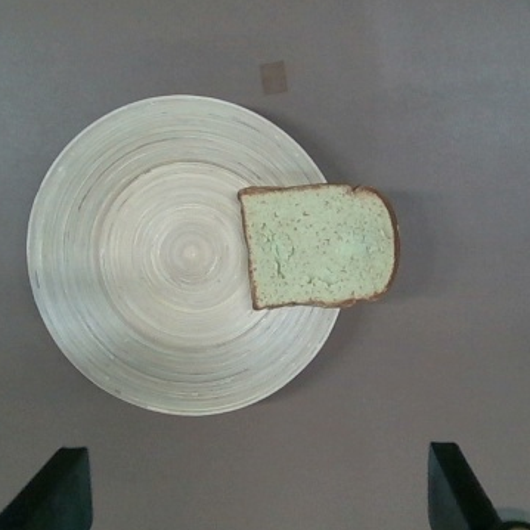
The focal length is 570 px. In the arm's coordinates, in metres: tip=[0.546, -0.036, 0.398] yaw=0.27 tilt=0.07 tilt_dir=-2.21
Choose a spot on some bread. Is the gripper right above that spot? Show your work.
Bread: at (319, 247)
Spot straight below the gripper: (308, 257)
Error right in the picture ≈ 0.011 m
Error up in the picture ≈ 0.009 m
Picture right, in the arm's axes = (cos(yaw), sin(yaw)) = (cos(0.27), sin(0.27)) = (0.964, 0.267)
Picture up, in the arm's axes = (-sin(yaw), cos(yaw)) = (-0.267, 0.964)
Move = error right × picture right + error up × picture up = 0.011 × (0.964, 0.267) + 0.009 × (-0.267, 0.964) = (0.008, 0.012) m
Goal = tip + move = (0.546, -0.036) + (0.008, 0.012) = (0.554, -0.024) m
Length of the move = √(0.008² + 0.012²) = 0.014 m
Lined up (within 0.02 m)? 0.014 < 0.02, so yes
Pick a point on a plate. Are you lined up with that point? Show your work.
Plate: at (139, 256)
Spot straight below the gripper: (308, 257)
Error right in the picture ≈ -0.168 m
Error up in the picture ≈ -0.002 m
Picture right, in the arm's axes = (cos(yaw), sin(yaw)) = (cos(0.27), sin(0.27)) = (0.964, 0.267)
Picture up, in the arm's axes = (-sin(yaw), cos(yaw)) = (-0.267, 0.964)
Move = error right × picture right + error up × picture up = -0.168 × (0.964, 0.267) + (-0.002) × (-0.267, 0.964) = (-0.161, -0.047) m
Goal = tip + move = (0.546, -0.036) + (-0.161, -0.047) = (0.385, -0.083) m
Length of the move = √((-0.161)² + (-0.047)²) = 0.168 m
Lined up (within 0.02 m)? 0.168 ≥ 0.02, so no
